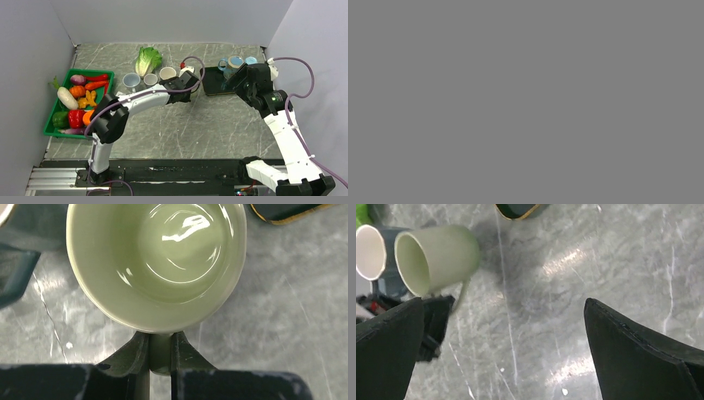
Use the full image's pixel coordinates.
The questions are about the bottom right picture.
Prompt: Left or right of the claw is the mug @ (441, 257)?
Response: Left

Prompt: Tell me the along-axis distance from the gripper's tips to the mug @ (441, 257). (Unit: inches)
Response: 6.0 inches

